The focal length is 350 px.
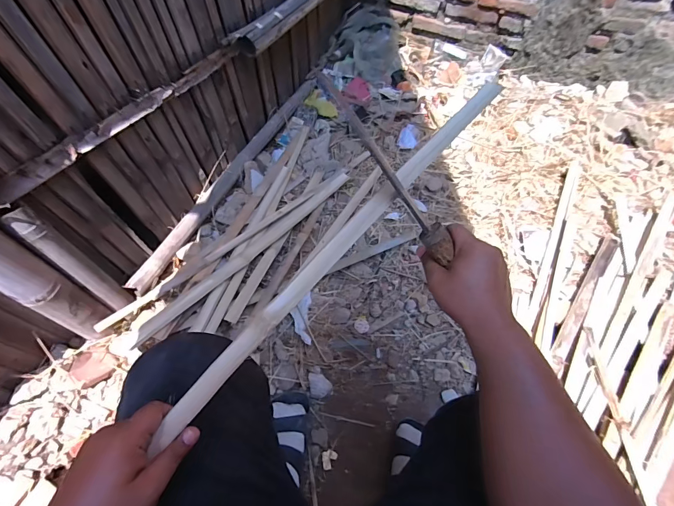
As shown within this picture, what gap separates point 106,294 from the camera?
0.763 m

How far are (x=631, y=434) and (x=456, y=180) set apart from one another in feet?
2.384

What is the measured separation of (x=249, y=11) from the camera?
0.935 meters

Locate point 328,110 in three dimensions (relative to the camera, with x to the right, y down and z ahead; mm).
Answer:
(-30, -503, 1246)

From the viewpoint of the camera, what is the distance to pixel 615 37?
1231 millimetres

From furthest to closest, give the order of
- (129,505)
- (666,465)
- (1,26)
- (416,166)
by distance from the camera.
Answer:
1. (666,465)
2. (1,26)
3. (416,166)
4. (129,505)

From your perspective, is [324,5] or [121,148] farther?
[324,5]

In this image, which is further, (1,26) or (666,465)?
(666,465)

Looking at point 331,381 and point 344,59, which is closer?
point 331,381

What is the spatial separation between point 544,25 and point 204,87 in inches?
47.30

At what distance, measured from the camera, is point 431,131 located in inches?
46.40

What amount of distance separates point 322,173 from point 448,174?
0.389 m

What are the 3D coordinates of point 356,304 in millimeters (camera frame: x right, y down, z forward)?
(49, 129, 892)

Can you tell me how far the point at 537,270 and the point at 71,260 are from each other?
3.456ft

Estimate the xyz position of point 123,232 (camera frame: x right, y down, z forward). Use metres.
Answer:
(-0.482, -0.046, 0.796)

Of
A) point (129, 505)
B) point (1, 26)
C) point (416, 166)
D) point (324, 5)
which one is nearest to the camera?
point (129, 505)

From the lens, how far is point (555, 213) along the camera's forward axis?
3.265ft

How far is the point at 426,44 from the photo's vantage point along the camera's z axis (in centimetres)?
144.7

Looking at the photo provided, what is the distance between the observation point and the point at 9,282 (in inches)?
22.87

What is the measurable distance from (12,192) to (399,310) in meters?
0.790

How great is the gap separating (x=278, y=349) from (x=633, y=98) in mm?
1483

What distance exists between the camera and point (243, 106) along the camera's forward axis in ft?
3.411

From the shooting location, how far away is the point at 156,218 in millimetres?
867
